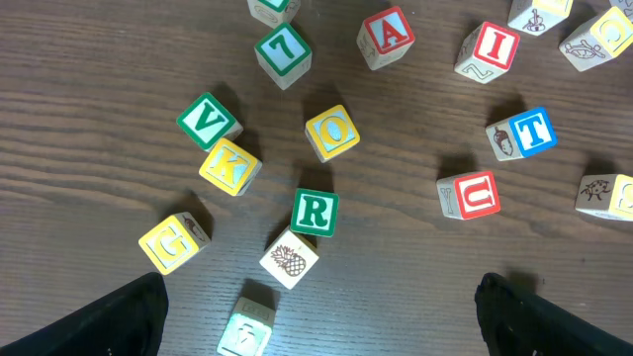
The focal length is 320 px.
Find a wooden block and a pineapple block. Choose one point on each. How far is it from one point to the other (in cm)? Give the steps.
Wooden block: at (172, 242), depth ≈ 21.4 cm
Pineapple block: at (291, 257), depth ≈ 21.8 cm
Difference in the image plane ≈ 8.0 cm
Depth difference = 21.8 − 21.4 = 0.4 cm
Total distance = √(difference in the image plane² + depth difference²) = √(8.0² + 0.4²) = 8.0 cm
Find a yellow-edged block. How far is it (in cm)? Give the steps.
Position in the image: (332, 134)
Edge pixels: (311, 144), (352, 122)
Apparent size = √((352 − 311)² + (144 − 122)²) = 47 px
Physical size ≈ 3.3 cm
Distance from the camera = focal length × physical size ÷ apparent size = 320 × 3.3 ÷ 47 = 22.5 cm
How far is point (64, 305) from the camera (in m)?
0.24
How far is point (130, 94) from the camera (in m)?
0.25
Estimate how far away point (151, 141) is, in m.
0.24
